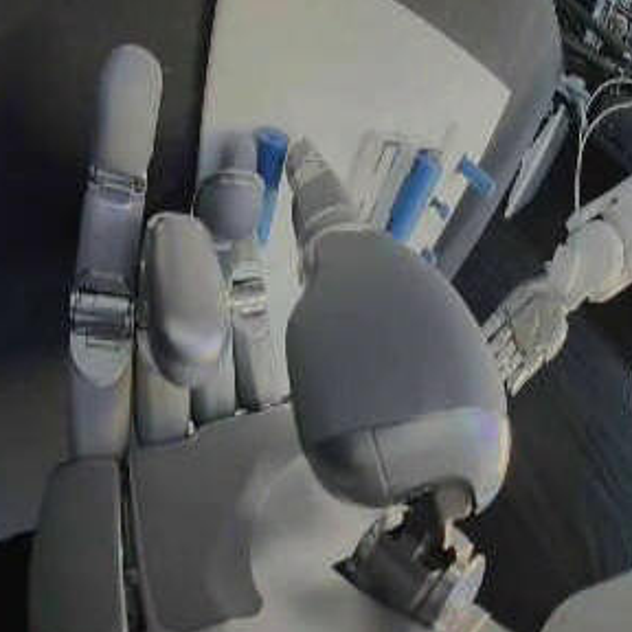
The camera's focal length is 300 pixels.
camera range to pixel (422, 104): 19 cm
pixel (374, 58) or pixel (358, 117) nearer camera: pixel (374, 58)
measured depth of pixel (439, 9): 14 cm
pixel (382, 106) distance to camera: 16 cm
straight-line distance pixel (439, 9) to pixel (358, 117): 9 cm
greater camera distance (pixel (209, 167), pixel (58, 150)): pixel (209, 167)
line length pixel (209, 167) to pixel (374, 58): 10 cm
